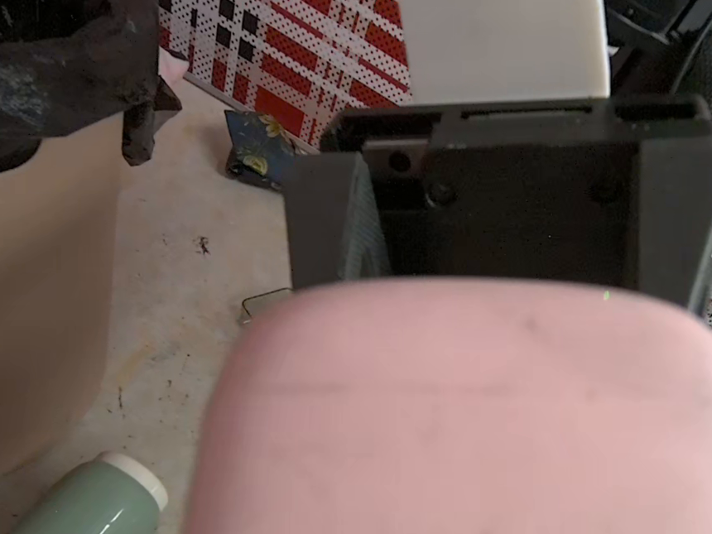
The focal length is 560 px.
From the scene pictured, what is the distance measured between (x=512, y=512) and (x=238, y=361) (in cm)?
3.1

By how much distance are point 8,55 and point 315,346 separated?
7.91 inches

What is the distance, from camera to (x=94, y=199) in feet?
1.026

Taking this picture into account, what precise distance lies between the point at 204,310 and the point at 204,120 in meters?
0.261

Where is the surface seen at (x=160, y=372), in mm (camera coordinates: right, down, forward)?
(-153, 83, 484)

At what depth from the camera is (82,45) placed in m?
0.232

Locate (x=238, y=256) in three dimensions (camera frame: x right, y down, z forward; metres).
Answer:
(-0.110, -0.007, 0.589)

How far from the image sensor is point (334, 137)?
5.59 inches

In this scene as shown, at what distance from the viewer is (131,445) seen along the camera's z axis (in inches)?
17.22

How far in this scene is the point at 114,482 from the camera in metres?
0.335

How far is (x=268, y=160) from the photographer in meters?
0.647

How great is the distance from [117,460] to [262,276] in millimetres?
260

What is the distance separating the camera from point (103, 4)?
0.840 feet

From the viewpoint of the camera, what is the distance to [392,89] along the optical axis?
0.730 metres

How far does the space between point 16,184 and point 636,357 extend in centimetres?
26.5

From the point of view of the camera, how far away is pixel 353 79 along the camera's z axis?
2.445 feet

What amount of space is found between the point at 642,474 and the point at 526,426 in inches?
0.40

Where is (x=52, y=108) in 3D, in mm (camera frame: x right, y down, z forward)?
(-101, -49, 223)
